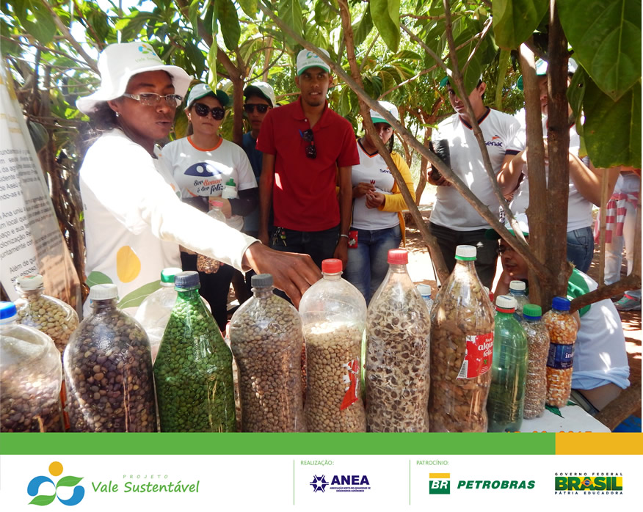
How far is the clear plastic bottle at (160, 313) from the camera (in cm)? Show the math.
Opposite edges: (181, 270), (151, 356)
True span ≈ 24.4 cm
Span in pixels = √((181 − 151)² + (356 − 270)²) = 91 px
Focal length ≈ 430 px
Distance = focal length × true span / span in pixels = 430 × 24.4 / 91 = 115.3 cm
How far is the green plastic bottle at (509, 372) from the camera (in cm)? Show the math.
Opposite edges: (510, 296), (500, 432)
True span ≈ 34.9 cm
Span in pixels = √((510 − 500)² + (432 − 296)²) = 136 px
Distance = focal length × true span / span in pixels = 430 × 34.9 / 136 = 110.3 cm
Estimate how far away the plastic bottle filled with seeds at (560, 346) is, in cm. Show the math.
Opposite edges: (559, 296), (563, 407)
True span ≈ 31.5 cm
Span in pixels = √((563 − 559)² + (407 − 296)²) = 111 px
Distance = focal length × true span / span in pixels = 430 × 31.5 / 111 = 122.0 cm
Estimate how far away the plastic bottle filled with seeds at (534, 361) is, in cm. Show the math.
Opposite edges: (535, 304), (536, 417)
True span ≈ 31.1 cm
Span in pixels = √((536 − 535)² + (417 − 304)²) = 113 px
Distance = focal length × true span / span in pixels = 430 × 31.1 / 113 = 118.3 cm
